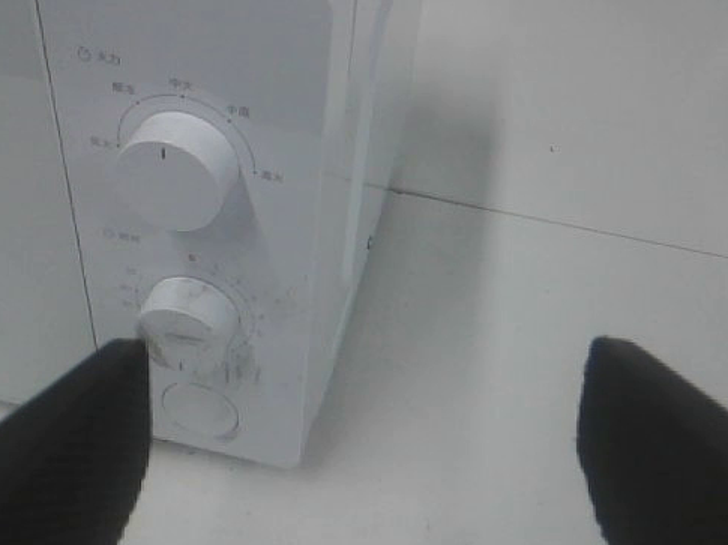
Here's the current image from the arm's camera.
> How close are the fingertips to the round button at (177, 165), distance-wise?
A. 140 mm
B. 73 mm
A
> Which way should the end effector shift to line up with the timer knob at (186, 317), left or right?
A. left
B. right
A
> In the approach direction, what's the distance between the fingertips and the timer knob at (186, 317)?
A. 34 mm
B. 55 mm
C. 89 mm
D. 145 mm
D
